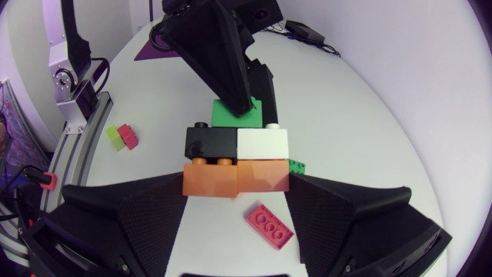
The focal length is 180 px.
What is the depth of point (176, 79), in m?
0.403
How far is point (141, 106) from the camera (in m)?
0.328
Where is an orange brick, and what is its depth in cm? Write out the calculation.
Position in the image: (262, 174)
Edges: (263, 160), (263, 191)
Size in pixels = 191 - 160 = 31 px
Actual size ≈ 2.0 cm
Distance = focal length × actual size / size in pixels = 180 × 2.0 / 31 = 11.6 cm
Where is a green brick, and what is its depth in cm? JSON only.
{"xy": [111, 131], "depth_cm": 23.8}
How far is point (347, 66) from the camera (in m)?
0.656
